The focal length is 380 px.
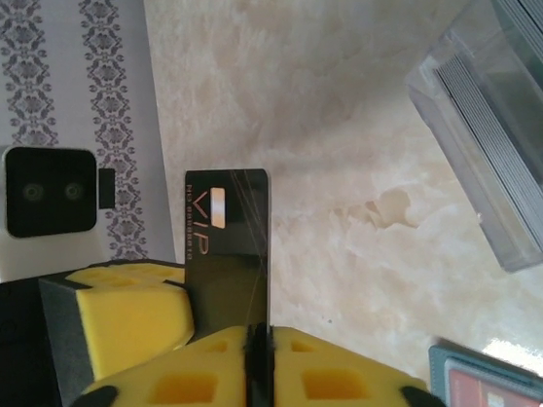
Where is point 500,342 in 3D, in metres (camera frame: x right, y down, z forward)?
(0.128, 0.077, 0.216)

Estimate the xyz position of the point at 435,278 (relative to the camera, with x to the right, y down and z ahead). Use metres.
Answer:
(0.105, 0.048, 0.247)

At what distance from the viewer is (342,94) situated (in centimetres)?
29.5

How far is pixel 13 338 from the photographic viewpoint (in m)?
0.149

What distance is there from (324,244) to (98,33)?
0.631 meters

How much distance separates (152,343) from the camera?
12.2 cm

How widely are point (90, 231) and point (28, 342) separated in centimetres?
5.9

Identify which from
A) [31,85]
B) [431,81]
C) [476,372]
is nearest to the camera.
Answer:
[431,81]

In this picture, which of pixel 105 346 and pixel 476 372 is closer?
pixel 105 346

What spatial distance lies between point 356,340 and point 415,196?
137mm

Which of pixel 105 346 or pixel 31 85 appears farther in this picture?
pixel 31 85

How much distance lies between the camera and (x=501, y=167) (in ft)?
0.488

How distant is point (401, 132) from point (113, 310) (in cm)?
20.6

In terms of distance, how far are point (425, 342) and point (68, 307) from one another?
0.224 metres

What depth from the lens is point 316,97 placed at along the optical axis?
320 mm

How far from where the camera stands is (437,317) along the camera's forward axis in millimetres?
249

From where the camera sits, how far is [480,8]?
0.571 feet

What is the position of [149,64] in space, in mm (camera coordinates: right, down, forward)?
(-244, -277, 751)

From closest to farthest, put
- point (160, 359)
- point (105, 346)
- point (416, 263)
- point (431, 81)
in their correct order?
1. point (160, 359)
2. point (105, 346)
3. point (431, 81)
4. point (416, 263)

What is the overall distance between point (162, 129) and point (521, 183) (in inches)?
24.55

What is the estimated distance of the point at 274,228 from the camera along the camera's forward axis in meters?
0.402

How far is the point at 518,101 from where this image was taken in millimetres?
192
